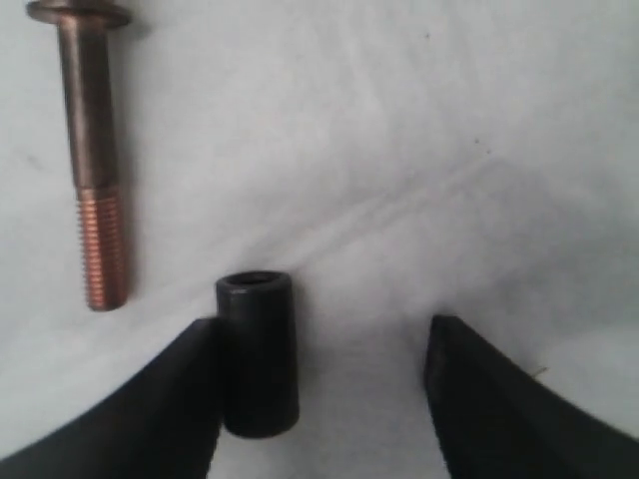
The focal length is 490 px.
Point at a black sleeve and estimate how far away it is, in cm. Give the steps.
Position in the image: (258, 370)
Endpoints: (254, 270), (262, 437)
Size in the image = √((262 − 254)² + (437 − 270)²) = 167 px
Actual size ≈ 3.7 cm
Depth = focal length × actual size ÷ size in the image = 490 × 3.7 ÷ 167 = 10.9 cm
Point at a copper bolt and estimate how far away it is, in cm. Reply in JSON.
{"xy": [95, 159], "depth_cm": 11.3}
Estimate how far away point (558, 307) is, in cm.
12.4
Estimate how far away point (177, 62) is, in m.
0.118
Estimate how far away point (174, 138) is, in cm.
12.1
